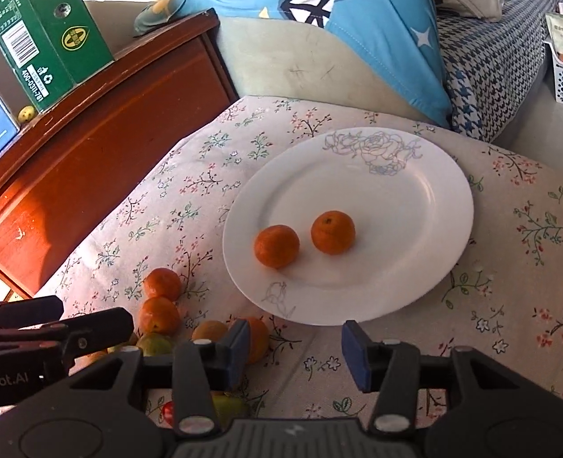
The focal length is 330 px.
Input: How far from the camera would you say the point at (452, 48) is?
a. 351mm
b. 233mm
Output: a. 351mm
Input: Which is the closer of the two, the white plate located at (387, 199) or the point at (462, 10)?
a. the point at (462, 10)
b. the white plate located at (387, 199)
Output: b. the white plate located at (387, 199)
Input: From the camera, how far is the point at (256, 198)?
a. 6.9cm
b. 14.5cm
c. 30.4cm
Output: c. 30.4cm
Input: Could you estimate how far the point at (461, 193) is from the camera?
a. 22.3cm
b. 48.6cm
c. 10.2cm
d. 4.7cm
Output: a. 22.3cm
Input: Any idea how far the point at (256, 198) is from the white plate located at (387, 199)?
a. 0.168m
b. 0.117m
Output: b. 0.117m
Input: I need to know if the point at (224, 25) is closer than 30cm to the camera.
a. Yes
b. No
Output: b. No
